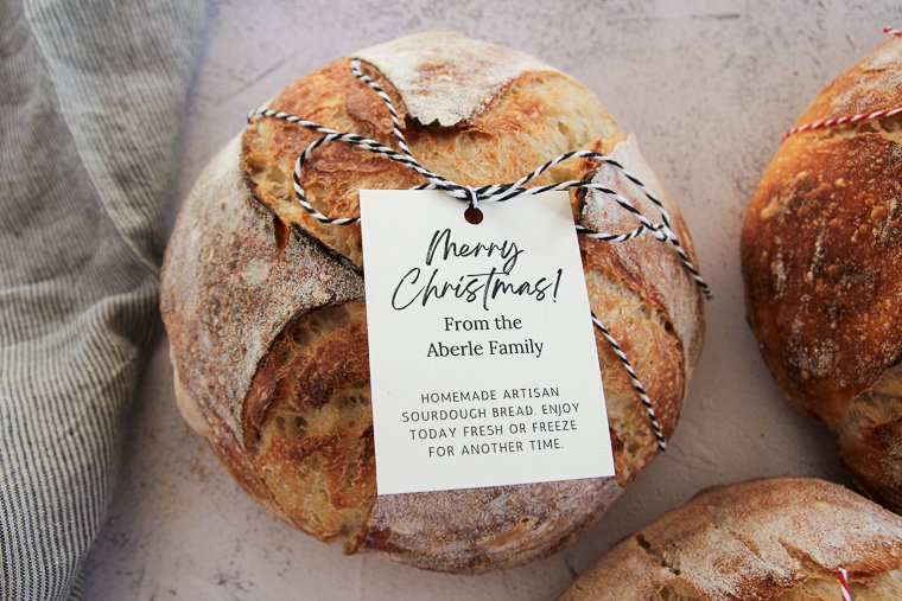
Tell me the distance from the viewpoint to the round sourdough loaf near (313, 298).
0.424 m

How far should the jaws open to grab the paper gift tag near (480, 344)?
0.082 m

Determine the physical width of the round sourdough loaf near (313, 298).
0.208 m

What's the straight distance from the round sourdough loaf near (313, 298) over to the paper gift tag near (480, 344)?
0.066 m

